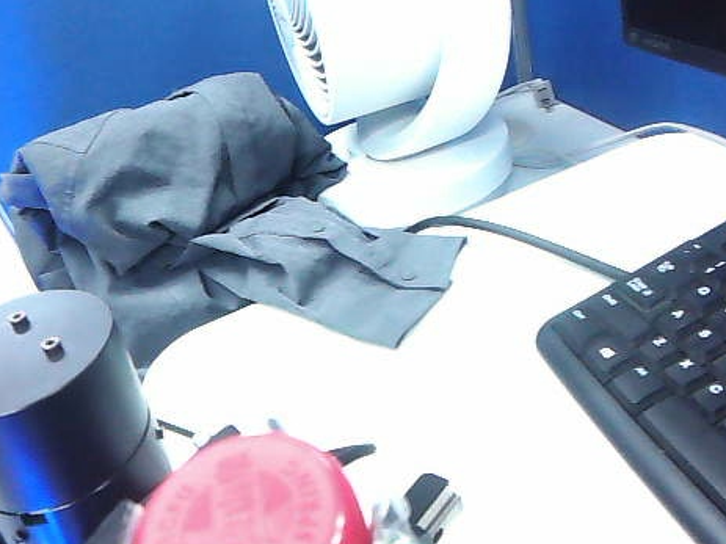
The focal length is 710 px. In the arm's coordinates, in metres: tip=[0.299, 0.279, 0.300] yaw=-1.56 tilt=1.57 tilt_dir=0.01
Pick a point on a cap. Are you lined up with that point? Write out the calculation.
Cap: pixel (253, 525)
Where the gripper would land if lowered straight down: (256, 510)
Offset right in the picture ≈ 0.002 m
Offset up in the picture ≈ -0.006 m
Picture right, in the arm's axes = (cos(yaw), sin(yaw)) = (cos(-1.56), sin(-1.56)) = (0.011, -1.000)
Picture up, in the arm's axes = (-sin(yaw), cos(yaw)) = (1.000, 0.011)
Move = offset right · picture right + offset up · picture up = 0.002 · (0.011, -1.000) + (-0.006) · (1.000, 0.011) = (-0.006, -0.002) m
New position = tip + move = (0.299, 0.279) + (-0.006, -0.002) = (0.293, 0.277) m
Length of the move = √((-0.006)² + (-0.002)²) = 0.006 m
Lined up (within 0.02 m)? 0.006 < 0.02, so yes
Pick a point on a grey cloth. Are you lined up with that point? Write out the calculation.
Grey cloth: pixel (206, 206)
Where the gripper would land if lowered straight down: (256, 510)
Offset right in the picture ≈ -0.123 m
Offset up in the picture ≈ 0.396 m
Picture right, in the arm's axes = (cos(yaw), sin(yaw)) = (cos(-1.56), sin(-1.56)) = (0.011, -1.000)
Picture up, in the arm's axes = (-sin(yaw), cos(yaw)) = (1.000, 0.011)
Move = offset right · picture right + offset up · picture up = -0.123 · (0.011, -1.000) + 0.396 · (1.000, 0.011) = (0.395, 0.127) m
New position = tip + move = (0.299, 0.279) + (0.395, 0.127) = (0.694, 0.406) m
Length of the move = √(0.395² + 0.127²) = 0.415 m
Lined up (within 0.02 m)? 0.415 ≥ 0.02, so no
